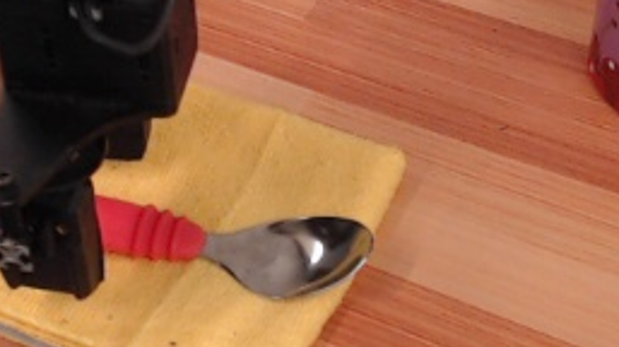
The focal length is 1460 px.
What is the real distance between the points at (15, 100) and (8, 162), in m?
0.022
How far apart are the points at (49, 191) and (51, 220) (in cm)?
0.8
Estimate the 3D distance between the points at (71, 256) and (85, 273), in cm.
1.1
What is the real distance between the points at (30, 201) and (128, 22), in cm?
5.5
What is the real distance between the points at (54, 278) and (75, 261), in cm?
2.5
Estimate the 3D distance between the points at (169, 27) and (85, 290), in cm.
8.7
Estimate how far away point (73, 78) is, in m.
0.375
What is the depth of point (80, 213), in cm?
37.8
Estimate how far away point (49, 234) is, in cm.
38.3
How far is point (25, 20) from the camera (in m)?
0.363
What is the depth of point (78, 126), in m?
0.373
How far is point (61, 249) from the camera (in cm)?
38.7
